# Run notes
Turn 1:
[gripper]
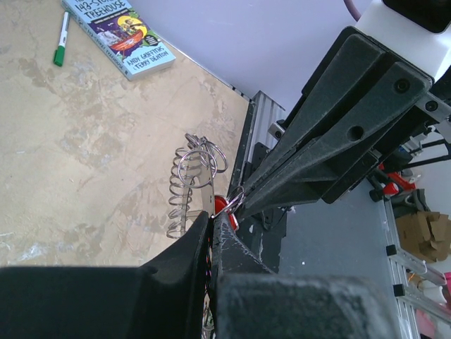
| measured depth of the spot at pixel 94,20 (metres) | 0.53 |
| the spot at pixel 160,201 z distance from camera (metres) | 0.46 |
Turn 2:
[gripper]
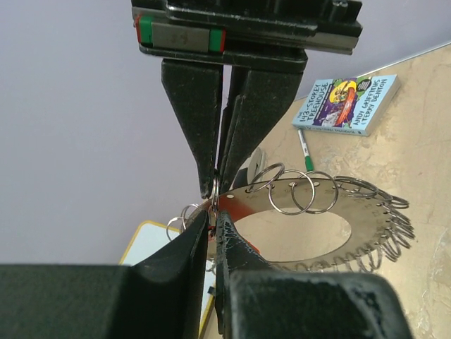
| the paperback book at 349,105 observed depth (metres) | 0.56 |
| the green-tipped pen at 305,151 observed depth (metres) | 0.58 |
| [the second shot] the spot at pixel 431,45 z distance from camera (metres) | 0.56 |
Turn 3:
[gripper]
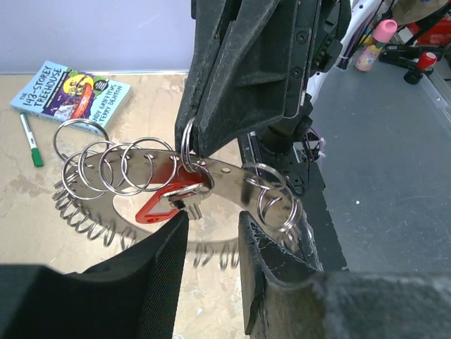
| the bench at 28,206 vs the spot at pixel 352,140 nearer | bench at 28,206 |
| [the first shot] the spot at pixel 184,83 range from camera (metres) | 0.63 |
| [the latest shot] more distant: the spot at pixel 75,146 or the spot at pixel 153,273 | spot at pixel 75,146 |
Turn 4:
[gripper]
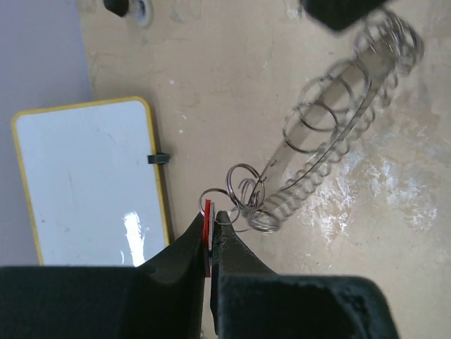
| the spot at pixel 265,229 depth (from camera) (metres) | 0.34 |
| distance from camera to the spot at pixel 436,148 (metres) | 0.23 |
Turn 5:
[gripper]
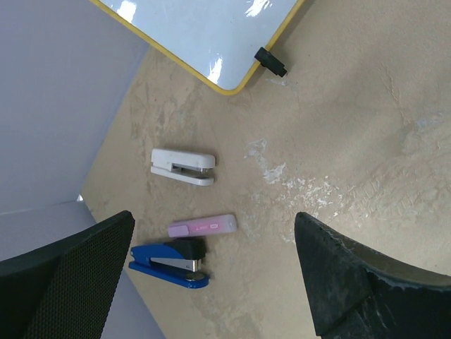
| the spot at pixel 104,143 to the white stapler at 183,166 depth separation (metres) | 0.14 |
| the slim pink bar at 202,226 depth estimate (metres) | 0.38 |
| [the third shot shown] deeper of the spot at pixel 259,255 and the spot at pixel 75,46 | spot at pixel 75,46 |
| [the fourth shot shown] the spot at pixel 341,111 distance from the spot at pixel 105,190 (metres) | 0.34 |
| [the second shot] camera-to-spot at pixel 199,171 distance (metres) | 0.14 |
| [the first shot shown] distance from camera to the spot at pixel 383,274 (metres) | 0.73 |
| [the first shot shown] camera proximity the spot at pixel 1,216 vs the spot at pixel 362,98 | spot at pixel 362,98 |
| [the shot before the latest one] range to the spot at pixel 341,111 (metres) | 0.27 |
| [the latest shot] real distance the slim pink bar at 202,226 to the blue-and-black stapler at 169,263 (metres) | 0.09 |
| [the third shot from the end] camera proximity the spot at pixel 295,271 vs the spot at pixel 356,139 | spot at pixel 295,271 |
